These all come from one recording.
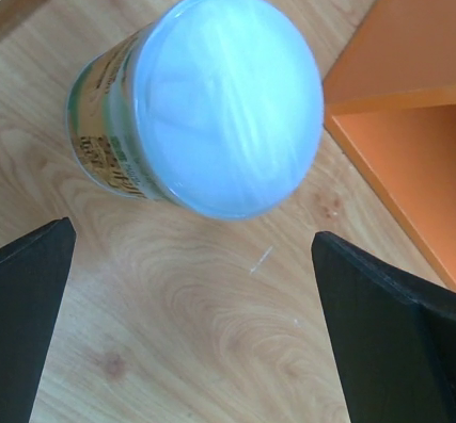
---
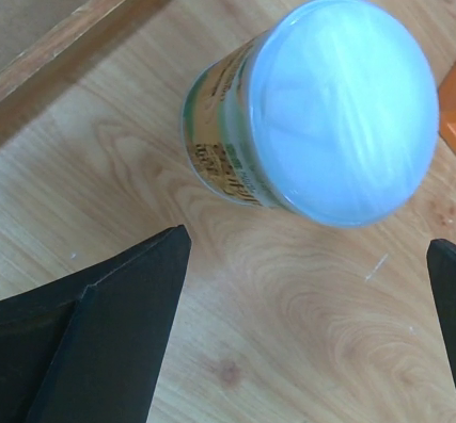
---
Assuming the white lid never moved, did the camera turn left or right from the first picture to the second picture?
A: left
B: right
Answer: A: left
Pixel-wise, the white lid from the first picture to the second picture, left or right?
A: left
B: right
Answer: B: right
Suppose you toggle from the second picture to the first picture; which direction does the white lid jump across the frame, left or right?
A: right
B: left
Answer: B: left
